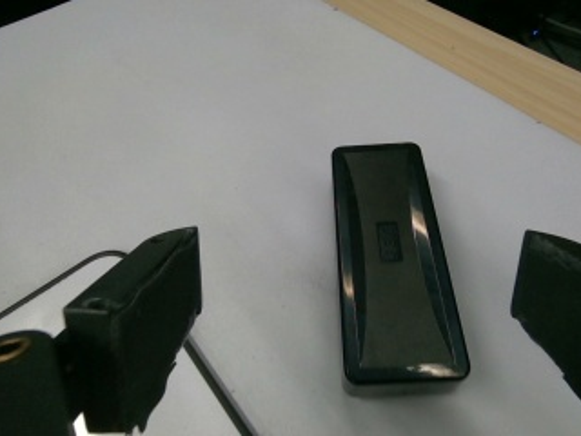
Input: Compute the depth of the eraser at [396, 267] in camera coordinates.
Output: Approx. 17.5 centimeters.
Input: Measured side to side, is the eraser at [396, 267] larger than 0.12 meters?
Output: No.
